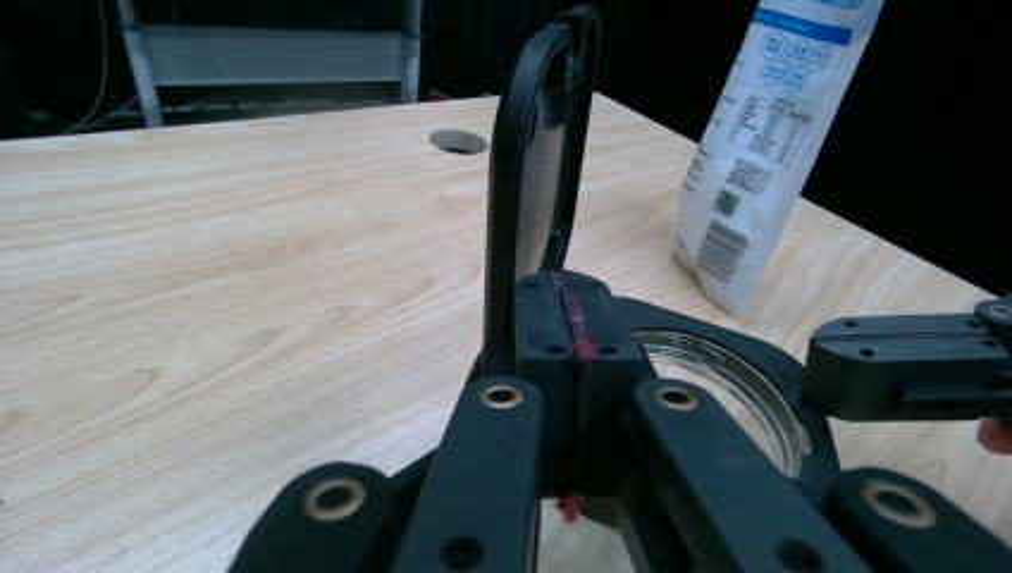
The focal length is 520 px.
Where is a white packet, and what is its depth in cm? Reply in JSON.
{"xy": [805, 39], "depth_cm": 25.6}
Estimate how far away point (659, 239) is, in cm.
37.2
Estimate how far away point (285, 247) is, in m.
0.290
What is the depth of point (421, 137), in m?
0.434
